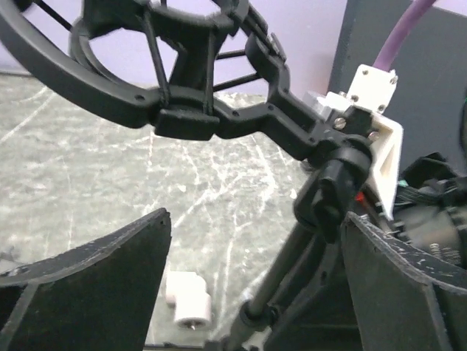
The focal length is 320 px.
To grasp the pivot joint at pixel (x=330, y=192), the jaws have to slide right.
